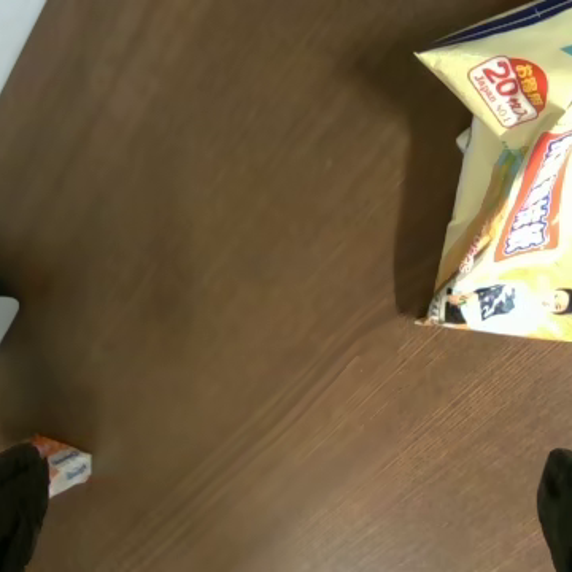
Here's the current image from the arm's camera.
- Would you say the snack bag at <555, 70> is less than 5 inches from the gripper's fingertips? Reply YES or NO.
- NO.
